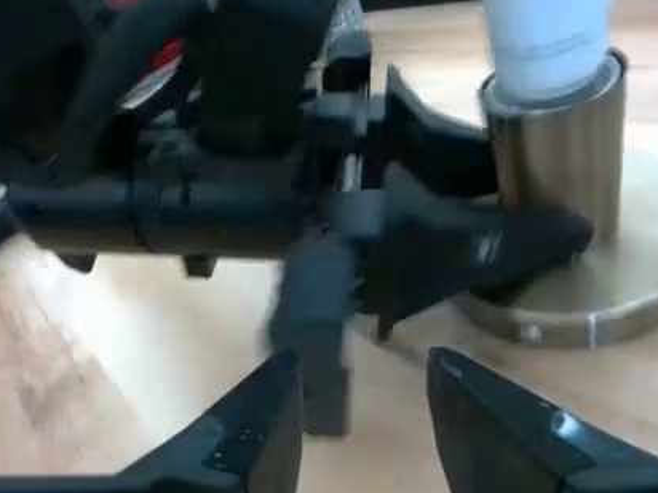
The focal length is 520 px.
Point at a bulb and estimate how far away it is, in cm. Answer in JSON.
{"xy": [543, 45], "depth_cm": 14.0}
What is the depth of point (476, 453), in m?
0.08
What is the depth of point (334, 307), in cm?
12.4
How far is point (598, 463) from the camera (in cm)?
6.2
